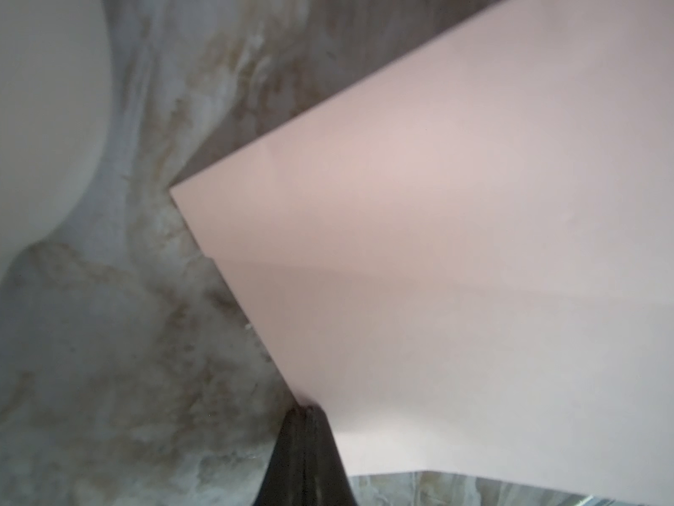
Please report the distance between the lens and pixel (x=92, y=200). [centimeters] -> Approx. 5.8 cm.
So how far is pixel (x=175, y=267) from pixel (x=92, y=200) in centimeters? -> Approx. 2.2 cm.
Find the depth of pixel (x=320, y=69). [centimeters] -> Approx. 6.6 cm.
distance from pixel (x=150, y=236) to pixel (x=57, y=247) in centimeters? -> Approx. 2.0 cm.
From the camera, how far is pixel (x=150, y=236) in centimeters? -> Approx. 6.4 cm.
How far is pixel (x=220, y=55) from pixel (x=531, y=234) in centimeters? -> Approx. 7.9 cm.
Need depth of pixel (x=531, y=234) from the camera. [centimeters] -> Approx. 7.1 cm.
